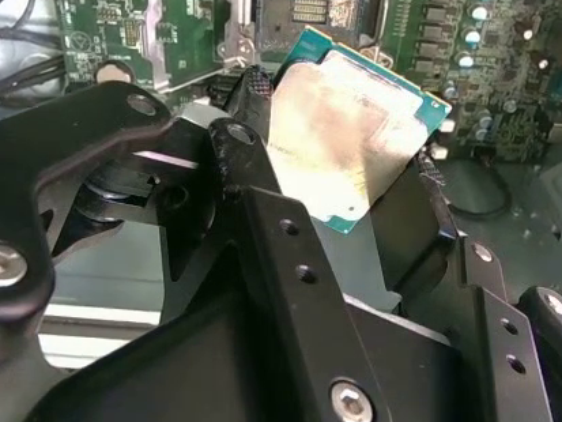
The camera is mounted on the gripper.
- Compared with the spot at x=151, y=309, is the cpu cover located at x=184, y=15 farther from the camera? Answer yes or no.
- yes
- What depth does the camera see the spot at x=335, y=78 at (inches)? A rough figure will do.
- Estimated at 5 in.
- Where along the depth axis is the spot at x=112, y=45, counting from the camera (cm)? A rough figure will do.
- Approximately 31 cm.
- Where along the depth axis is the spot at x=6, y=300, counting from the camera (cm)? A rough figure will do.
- Somewhere near 6 cm.
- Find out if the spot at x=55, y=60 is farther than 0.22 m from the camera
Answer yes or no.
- yes
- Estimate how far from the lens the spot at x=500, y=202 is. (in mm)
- Around 318 mm.
